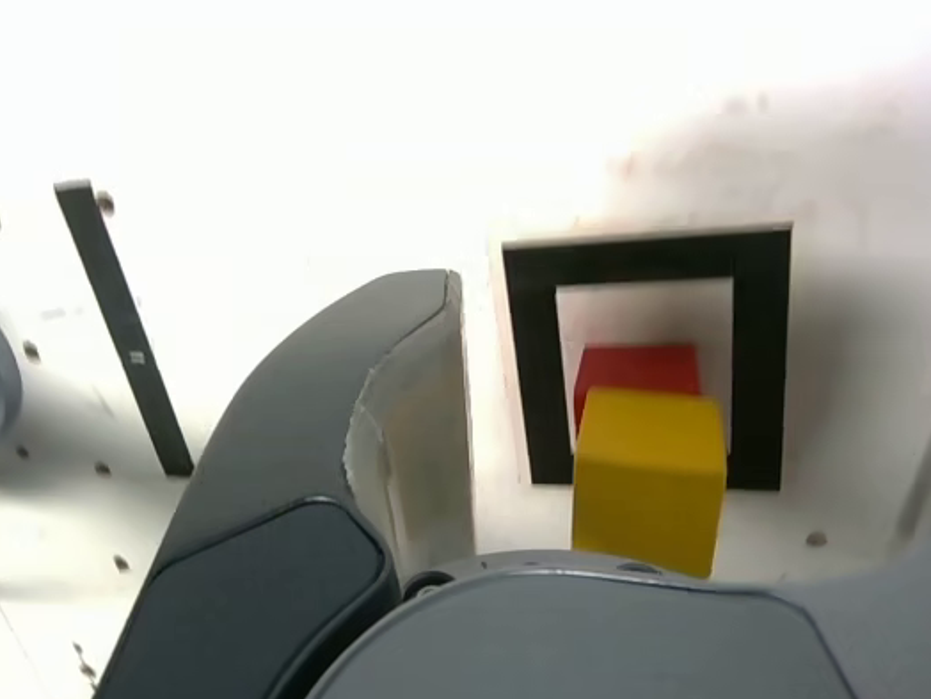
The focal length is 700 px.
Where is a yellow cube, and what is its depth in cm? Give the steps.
Position in the image: (649, 470)
Opposite edges: (574, 468), (724, 490)
Apparent size = √((724 − 574)² + (490 − 468)²) = 152 px
Actual size ≈ 4.0 cm
Depth = focal length × actual size ÷ apparent size = 700 × 4.0 ÷ 152 = 18.4 cm
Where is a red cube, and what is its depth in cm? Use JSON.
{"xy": [638, 376], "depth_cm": 23.7}
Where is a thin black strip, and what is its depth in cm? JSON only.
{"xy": [121, 324], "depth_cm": 31.8}
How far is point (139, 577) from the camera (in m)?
0.395
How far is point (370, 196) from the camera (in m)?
0.260
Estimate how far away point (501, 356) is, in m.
0.274
